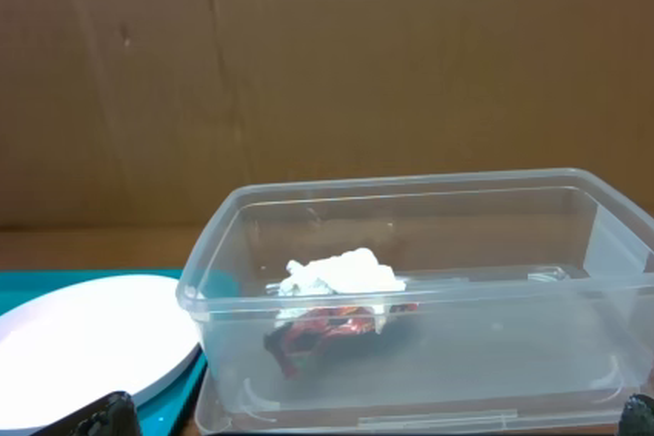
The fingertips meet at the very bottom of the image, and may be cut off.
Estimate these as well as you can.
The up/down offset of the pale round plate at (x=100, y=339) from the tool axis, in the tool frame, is 176 mm down.
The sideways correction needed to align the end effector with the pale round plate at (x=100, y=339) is 229 mm left.
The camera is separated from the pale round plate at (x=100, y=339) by 410 mm.
